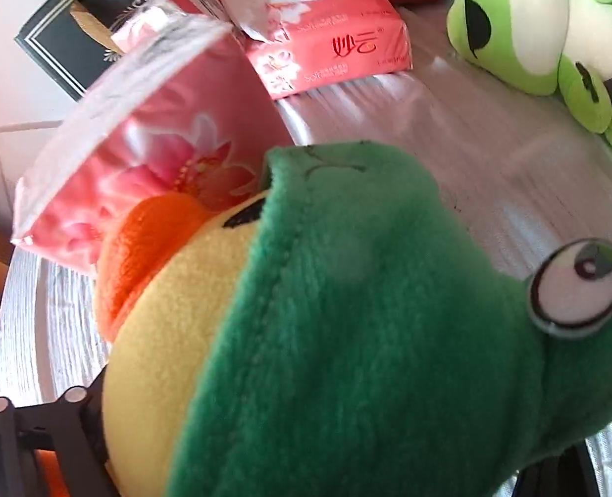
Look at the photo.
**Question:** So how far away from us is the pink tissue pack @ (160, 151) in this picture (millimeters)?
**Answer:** about 67 mm

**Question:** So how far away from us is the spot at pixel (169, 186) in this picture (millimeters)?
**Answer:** about 76 mm

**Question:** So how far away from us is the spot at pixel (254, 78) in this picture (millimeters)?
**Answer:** about 72 mm

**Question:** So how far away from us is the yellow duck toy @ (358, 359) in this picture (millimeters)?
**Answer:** about 52 mm

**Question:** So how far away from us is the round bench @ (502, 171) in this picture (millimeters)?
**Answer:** about 144 mm

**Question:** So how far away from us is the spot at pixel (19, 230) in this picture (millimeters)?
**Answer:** about 62 mm

